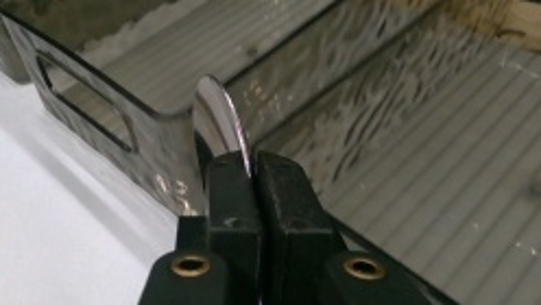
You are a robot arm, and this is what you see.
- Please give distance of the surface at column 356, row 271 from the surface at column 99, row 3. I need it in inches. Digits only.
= 11.3
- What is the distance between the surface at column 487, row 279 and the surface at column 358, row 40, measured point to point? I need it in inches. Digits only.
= 5.5
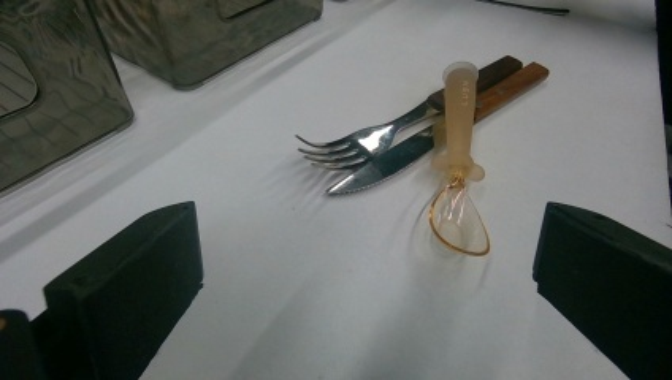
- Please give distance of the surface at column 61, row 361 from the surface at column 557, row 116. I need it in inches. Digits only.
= 10.8
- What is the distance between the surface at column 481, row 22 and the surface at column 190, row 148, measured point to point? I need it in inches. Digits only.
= 11.1
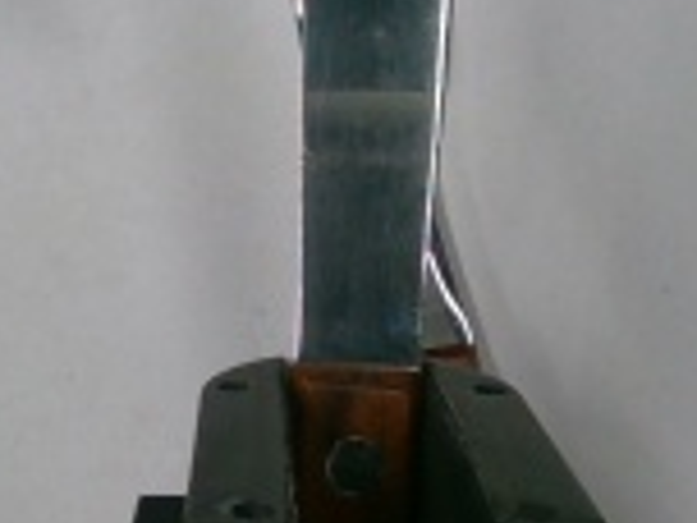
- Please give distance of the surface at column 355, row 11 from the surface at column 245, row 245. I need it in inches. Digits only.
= 2.9
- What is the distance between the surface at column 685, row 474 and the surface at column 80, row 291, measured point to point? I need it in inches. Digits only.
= 3.7
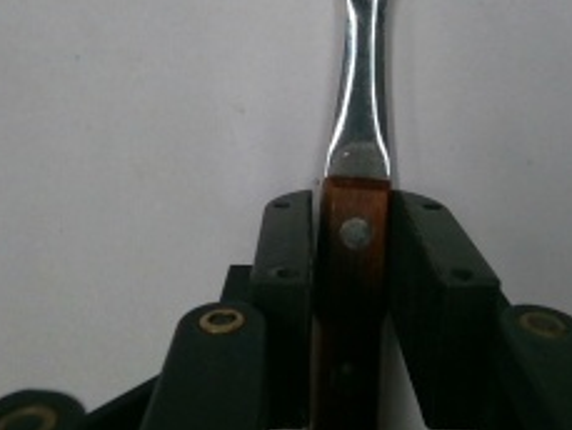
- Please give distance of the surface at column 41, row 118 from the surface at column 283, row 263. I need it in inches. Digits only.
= 2.6
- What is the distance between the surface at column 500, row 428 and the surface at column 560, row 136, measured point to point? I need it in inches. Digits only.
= 2.6
